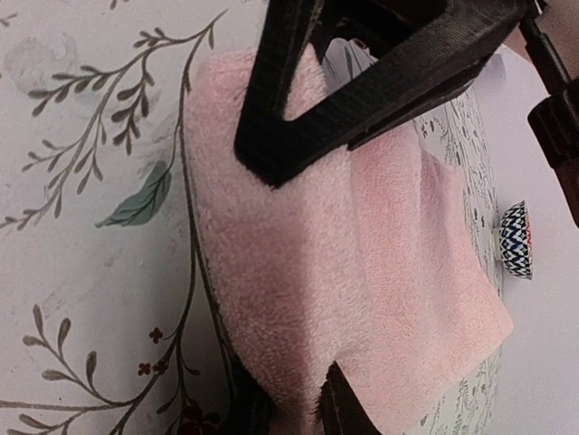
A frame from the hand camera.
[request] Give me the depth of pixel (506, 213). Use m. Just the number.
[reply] 0.363
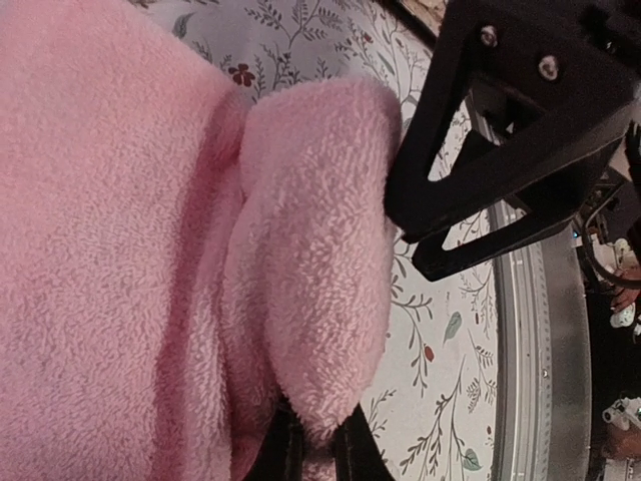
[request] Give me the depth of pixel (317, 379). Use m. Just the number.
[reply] 0.073
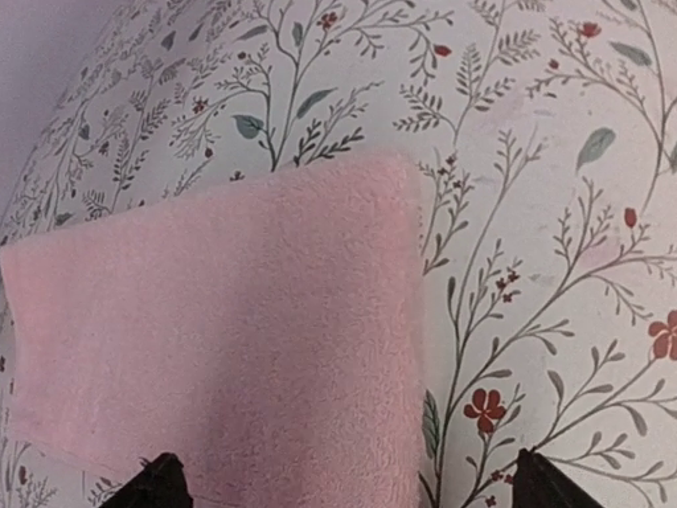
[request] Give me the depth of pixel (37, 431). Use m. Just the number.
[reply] 0.254
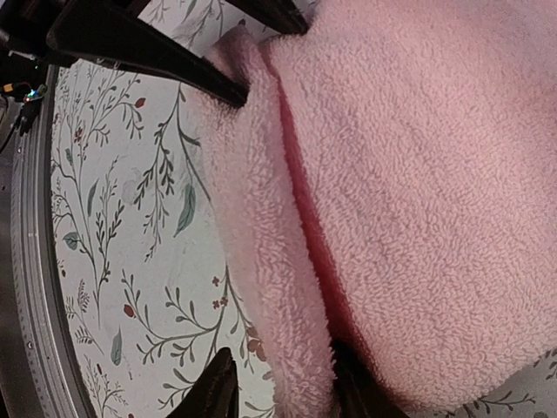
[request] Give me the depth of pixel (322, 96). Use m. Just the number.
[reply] 0.103
